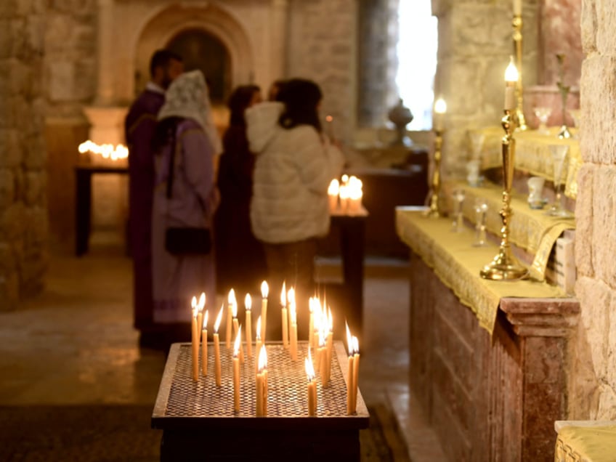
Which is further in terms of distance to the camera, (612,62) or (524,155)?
(524,155)

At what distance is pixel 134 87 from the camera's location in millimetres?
12727

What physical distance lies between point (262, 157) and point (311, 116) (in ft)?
1.14

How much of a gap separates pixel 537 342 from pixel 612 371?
43 centimetres

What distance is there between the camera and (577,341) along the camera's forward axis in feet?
11.6

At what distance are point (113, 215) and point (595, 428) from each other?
33.0 ft

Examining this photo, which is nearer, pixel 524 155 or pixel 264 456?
pixel 264 456

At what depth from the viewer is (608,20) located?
3.18m

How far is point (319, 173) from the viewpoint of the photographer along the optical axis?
6035mm

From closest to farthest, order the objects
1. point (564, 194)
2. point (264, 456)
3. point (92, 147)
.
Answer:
point (264, 456) < point (564, 194) < point (92, 147)

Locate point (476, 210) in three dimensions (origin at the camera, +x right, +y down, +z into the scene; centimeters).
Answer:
(77, -9, 513)

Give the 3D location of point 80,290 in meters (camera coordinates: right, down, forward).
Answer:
(-1.88, 0.49, 9.25)

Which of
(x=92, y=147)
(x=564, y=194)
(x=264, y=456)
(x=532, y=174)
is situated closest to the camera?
(x=264, y=456)

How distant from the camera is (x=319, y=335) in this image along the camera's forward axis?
3344 mm

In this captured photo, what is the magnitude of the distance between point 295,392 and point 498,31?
3.40 m

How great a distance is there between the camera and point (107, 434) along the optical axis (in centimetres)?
530

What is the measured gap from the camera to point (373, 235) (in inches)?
450

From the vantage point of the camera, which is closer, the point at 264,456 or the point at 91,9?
the point at 264,456

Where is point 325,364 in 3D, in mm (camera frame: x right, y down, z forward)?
(49, 383, 3223)

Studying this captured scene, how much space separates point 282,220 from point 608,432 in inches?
139

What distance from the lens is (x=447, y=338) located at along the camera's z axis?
195 inches

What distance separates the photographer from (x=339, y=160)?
245 inches

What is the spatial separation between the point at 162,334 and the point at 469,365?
3066mm
